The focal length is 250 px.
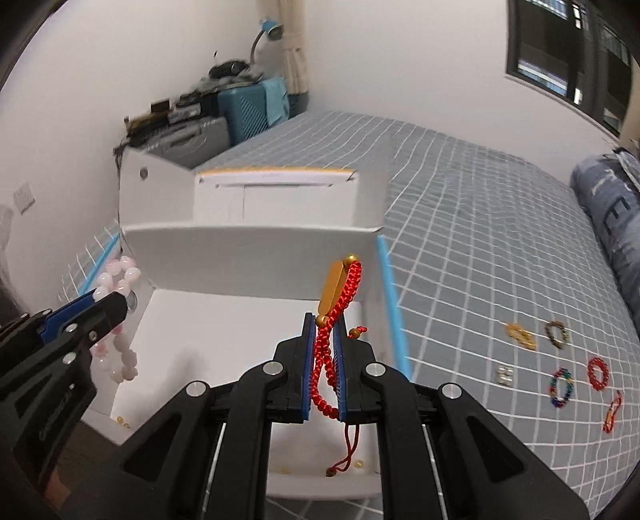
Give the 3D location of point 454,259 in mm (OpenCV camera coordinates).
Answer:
(236, 0, 413)

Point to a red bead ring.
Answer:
(599,373)

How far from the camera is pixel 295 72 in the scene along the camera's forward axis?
0.93 metres

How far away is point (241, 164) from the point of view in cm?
72.5

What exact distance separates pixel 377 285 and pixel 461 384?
168 mm

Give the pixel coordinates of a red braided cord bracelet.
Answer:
[328, 352]

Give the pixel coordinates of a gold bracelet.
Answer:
(520,335)

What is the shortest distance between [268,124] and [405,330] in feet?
3.56

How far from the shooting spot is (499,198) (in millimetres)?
631

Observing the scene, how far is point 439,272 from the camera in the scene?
0.38m

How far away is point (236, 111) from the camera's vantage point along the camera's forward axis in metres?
0.83

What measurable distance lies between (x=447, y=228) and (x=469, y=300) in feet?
0.68

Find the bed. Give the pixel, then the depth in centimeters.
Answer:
(480, 200), 60.9 centimeters

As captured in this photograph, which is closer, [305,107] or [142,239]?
[142,239]

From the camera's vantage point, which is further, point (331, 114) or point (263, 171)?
point (331, 114)

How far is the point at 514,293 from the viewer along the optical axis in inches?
13.73

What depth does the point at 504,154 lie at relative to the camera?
2.645ft

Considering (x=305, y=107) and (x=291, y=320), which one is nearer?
(x=291, y=320)

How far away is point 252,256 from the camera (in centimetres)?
27.4

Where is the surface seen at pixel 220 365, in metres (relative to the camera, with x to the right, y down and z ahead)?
(-0.126, 0.124, 0.253)

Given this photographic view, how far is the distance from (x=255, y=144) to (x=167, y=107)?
1.349ft
